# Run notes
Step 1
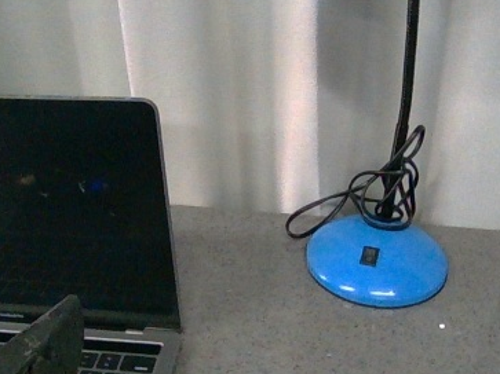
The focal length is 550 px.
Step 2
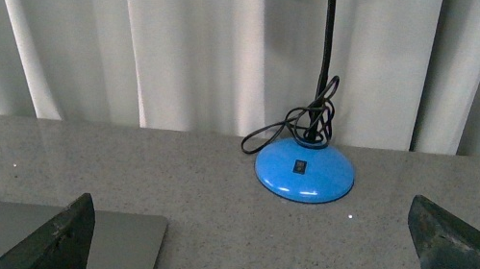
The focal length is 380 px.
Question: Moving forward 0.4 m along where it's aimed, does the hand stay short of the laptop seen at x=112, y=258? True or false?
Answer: false

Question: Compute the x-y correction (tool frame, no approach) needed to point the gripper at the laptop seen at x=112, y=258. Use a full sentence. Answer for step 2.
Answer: The alignment correction needed for the laptop seen at x=112, y=258 in the tool frame is 0.117 m to the left and 0.265 m down.

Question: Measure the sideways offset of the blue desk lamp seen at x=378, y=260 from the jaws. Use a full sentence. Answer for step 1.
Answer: The lateral shift required before the jaws line up with the blue desk lamp seen at x=378, y=260 is 0.108 m to the right.

